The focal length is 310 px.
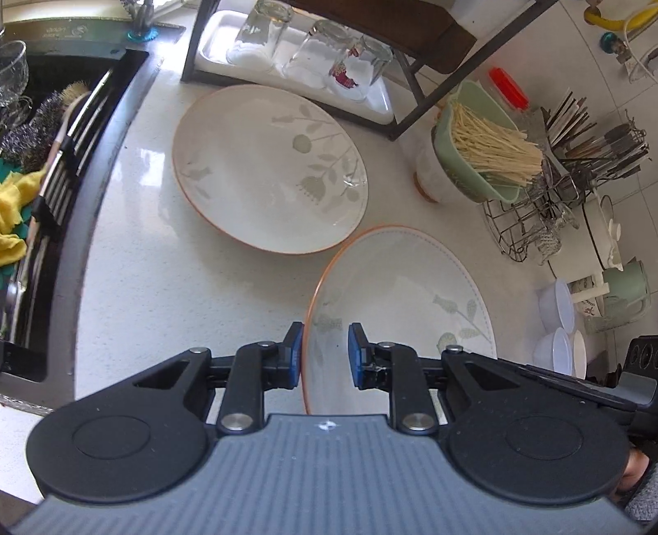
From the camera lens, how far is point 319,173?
1.002 feet

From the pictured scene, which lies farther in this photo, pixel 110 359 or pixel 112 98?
pixel 112 98

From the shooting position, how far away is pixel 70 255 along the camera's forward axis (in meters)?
0.171

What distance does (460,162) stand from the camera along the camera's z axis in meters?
0.298

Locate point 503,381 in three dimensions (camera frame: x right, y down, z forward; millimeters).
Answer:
(51, 36, 75)

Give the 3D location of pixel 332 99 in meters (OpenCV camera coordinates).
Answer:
(0.004, -0.193, 0.343)

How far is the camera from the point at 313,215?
0.936 ft

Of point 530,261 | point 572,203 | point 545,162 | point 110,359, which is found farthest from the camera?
point 572,203

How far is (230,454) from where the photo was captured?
1.87 inches

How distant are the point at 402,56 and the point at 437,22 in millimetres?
96

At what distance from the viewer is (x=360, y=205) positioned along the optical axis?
28.4 centimetres

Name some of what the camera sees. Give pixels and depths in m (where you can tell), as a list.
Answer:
- bowl [477,148]: 0.314 m
- wire rack [530,222]
- sink [24,205]
- mug [625,288]

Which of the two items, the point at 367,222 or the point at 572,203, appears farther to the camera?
the point at 572,203

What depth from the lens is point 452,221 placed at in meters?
0.413

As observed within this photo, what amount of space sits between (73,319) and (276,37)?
361 mm

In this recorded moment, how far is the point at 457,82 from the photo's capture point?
301mm

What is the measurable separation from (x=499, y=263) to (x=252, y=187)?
39.9 cm

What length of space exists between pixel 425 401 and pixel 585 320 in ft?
3.166
